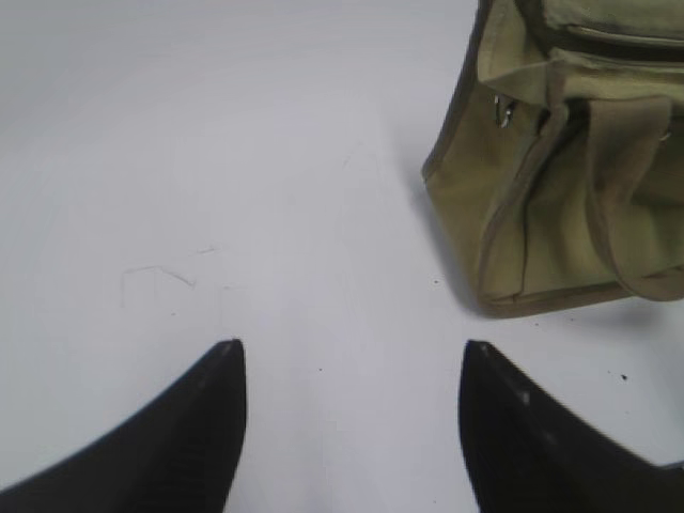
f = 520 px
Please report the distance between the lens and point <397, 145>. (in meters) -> about 0.551 meters
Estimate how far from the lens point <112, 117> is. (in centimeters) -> about 56.8 centimeters
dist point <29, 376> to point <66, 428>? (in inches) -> about 2.1 inches
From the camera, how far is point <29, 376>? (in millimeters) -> about 370 millimeters
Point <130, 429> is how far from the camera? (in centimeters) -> about 8.1 centimeters
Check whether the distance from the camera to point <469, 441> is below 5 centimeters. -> no
